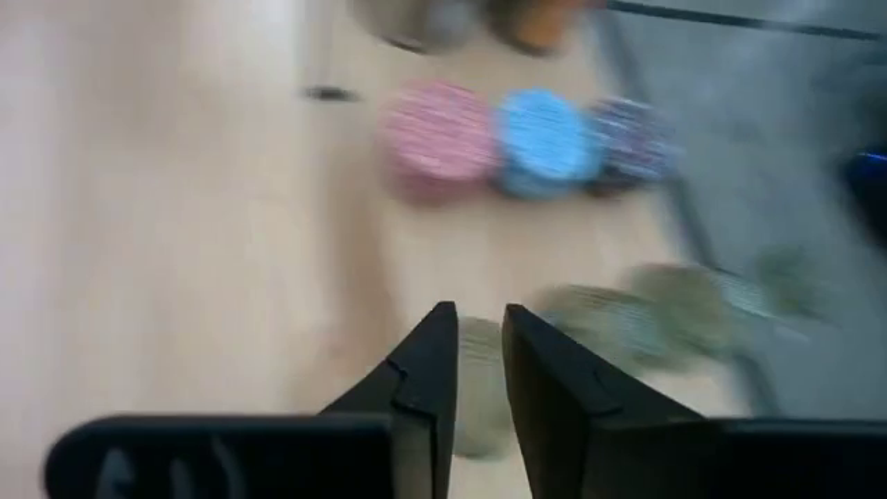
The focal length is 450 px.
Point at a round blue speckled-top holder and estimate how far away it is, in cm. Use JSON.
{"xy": [546, 137], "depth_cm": 25.2}
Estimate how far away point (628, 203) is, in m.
0.31
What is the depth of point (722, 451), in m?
0.04
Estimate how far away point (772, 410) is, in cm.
156.8
